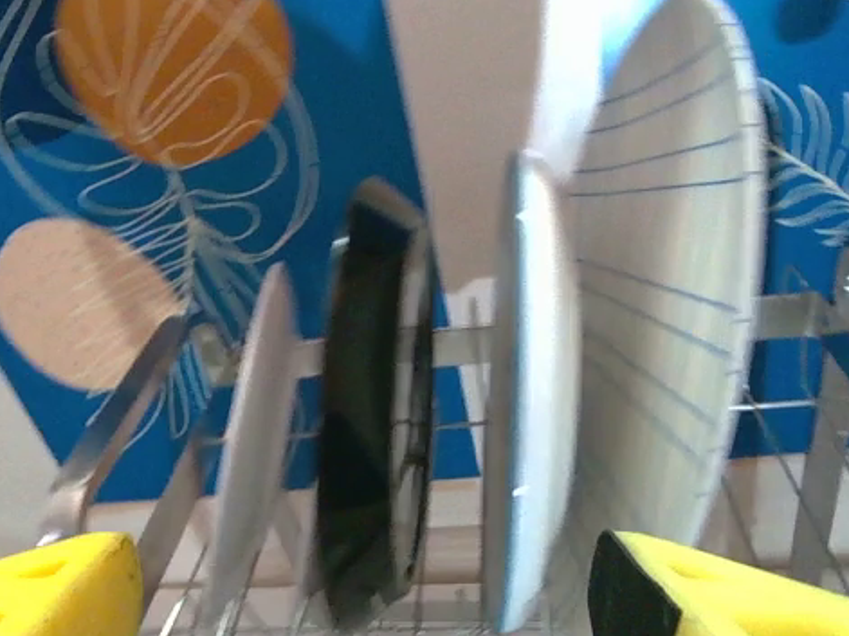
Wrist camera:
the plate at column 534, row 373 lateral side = right
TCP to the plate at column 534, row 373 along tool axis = 5in
